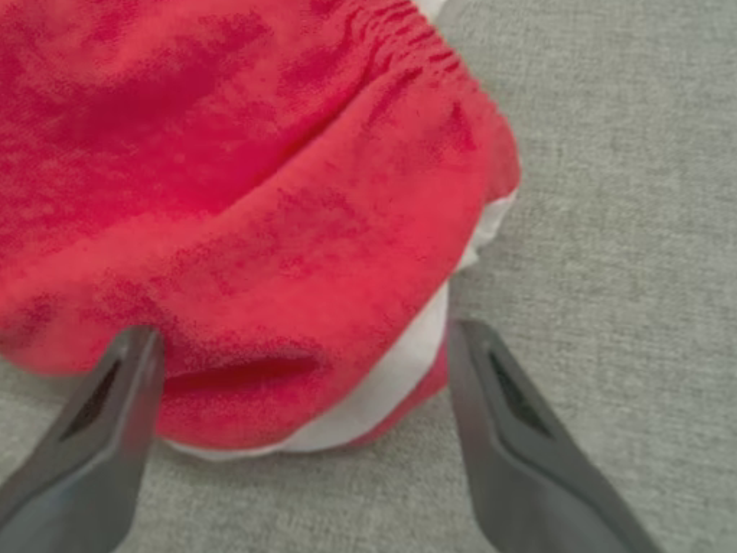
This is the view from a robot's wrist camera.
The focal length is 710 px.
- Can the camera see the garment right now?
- yes
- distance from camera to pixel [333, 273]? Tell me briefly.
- 10.8 centimeters or so.
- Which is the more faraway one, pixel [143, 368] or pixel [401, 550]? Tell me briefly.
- Pixel [401, 550] is further away.
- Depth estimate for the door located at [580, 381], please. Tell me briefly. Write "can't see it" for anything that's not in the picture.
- can't see it
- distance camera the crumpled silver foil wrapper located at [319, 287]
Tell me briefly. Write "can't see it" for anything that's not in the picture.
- can't see it
